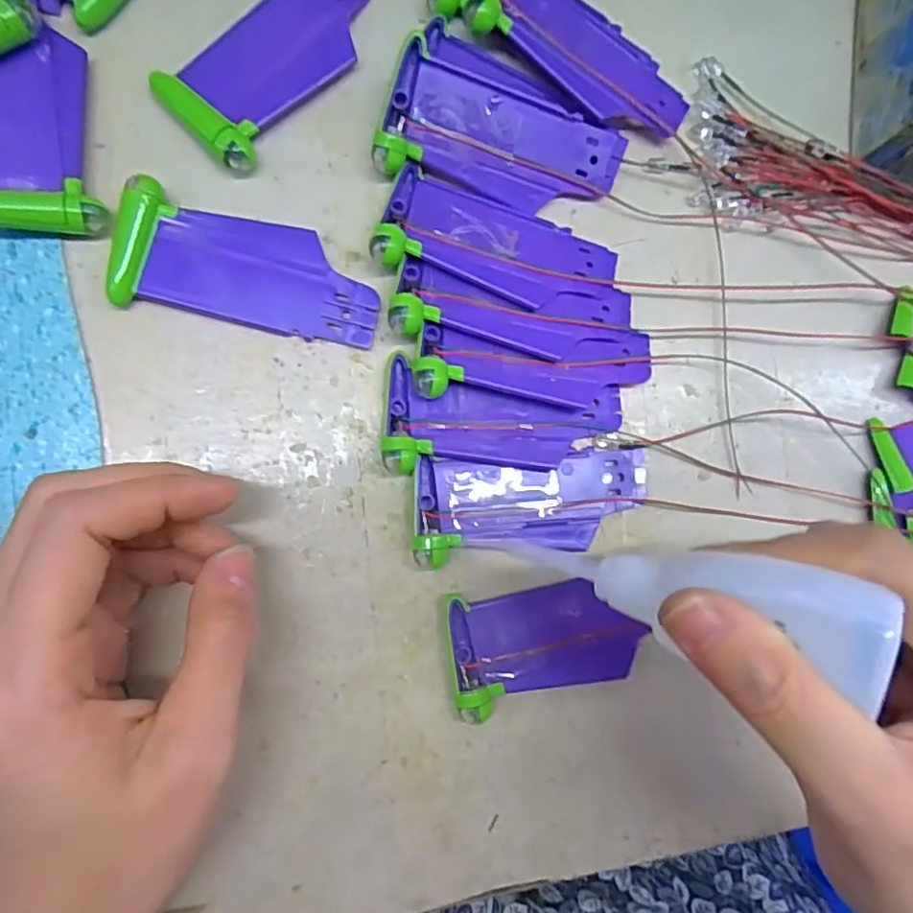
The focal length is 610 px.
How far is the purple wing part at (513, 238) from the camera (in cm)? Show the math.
Edges: (390, 197), (613, 291)
Real size ≈ 9.0 cm
Apparent size = √((613 - 390)² + (291 - 197)²) = 242 px
Depth = focal length · real size / apparent size = 610 · 9.0 / 242 = 22.7 cm
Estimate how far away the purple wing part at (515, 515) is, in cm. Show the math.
Edges: (412, 504), (645, 495)
Real size ≈ 8.7 cm
Apparent size = √((645 - 412)² + (504 - 495)²) = 233 px
Depth = focal length · real size / apparent size = 610 · 8.7 / 233 = 22.8 cm
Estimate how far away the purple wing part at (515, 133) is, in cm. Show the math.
Edges: (390, 97), (617, 173)
Real size ≈ 9.0 cm
Apparent size = √((617 - 390)² + (173 - 97)²) = 239 px
Depth = focal length · real size / apparent size = 610 · 9.0 / 239 = 23.0 cm
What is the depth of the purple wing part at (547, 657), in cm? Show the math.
Edges: (449, 656), (648, 630)
Real size ≈ 7.4 cm
Apparent size = √((648 - 449)² + (656 - 630)²) = 201 px
Depth = focal length · real size / apparent size = 610 · 7.4 / 201 = 22.5 cm
